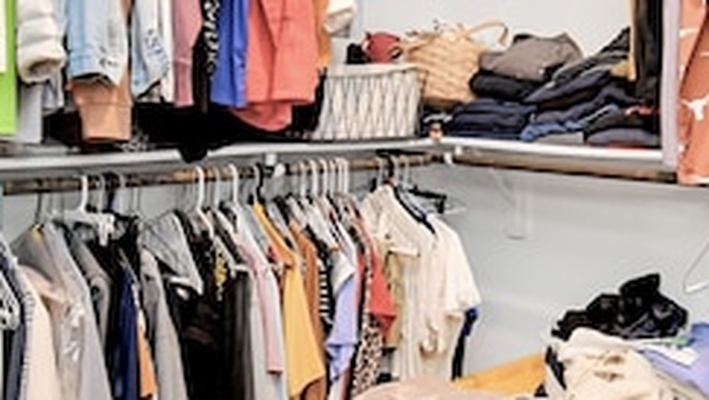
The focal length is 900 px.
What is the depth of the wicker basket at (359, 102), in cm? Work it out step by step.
Endpoints: (320, 102), (420, 102)
Actual span ≈ 27.7 cm
Span in the image = 420 - 320 = 100 px
Depth = focal length · actual span / span in the image = 900 · 27.7 / 100 = 249.3 cm
